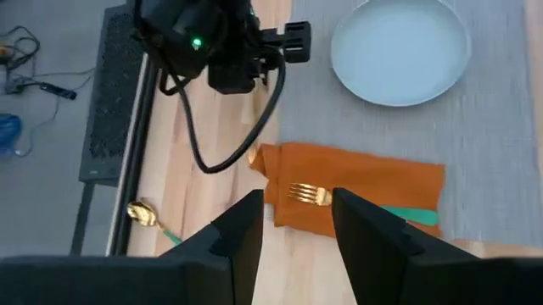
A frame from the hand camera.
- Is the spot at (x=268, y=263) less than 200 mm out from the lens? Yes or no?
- no
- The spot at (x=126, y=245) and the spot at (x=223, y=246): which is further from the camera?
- The spot at (x=126, y=245), it's more distant.
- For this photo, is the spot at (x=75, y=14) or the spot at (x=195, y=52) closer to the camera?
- The spot at (x=195, y=52) is in front.
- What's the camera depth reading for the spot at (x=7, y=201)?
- 1580 mm.
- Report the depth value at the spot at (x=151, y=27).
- Approximately 233 mm.
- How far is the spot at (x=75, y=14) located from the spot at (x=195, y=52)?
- Just about 2181 mm.
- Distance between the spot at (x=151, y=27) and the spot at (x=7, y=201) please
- Straight line: 2010 mm.
